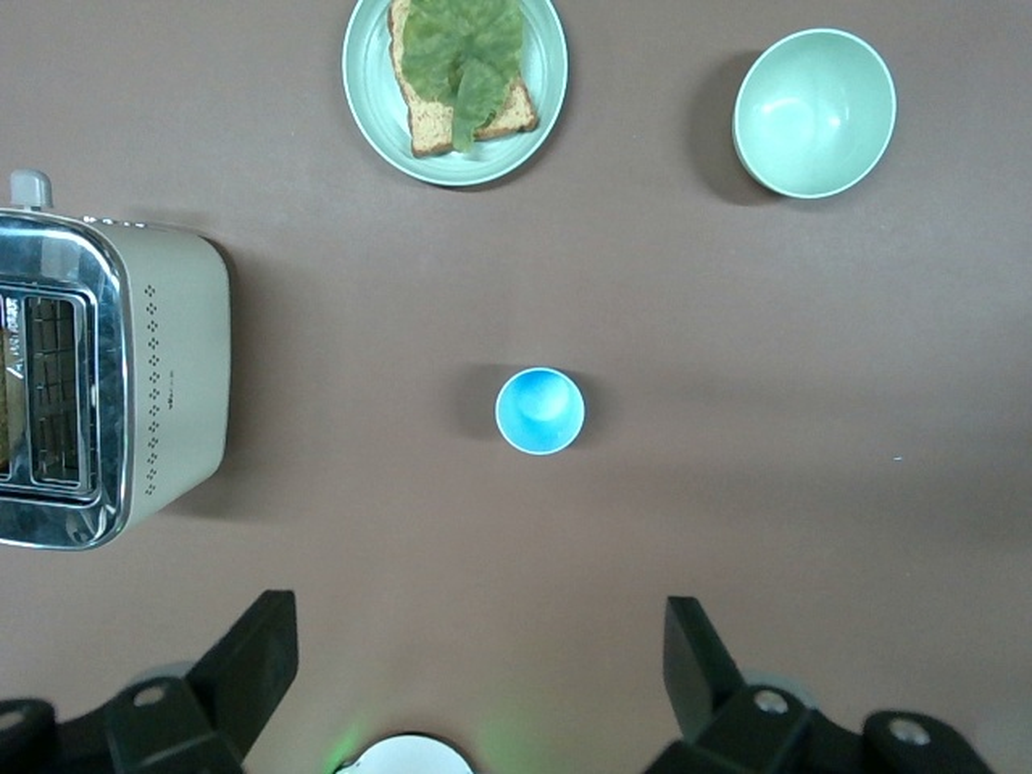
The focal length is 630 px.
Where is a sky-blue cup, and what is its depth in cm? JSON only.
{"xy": [539, 410], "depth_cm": 62.2}
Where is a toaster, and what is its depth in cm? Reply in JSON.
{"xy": [113, 305], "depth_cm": 44.1}
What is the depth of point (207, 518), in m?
0.659
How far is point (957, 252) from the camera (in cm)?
59.5
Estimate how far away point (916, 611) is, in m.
0.666
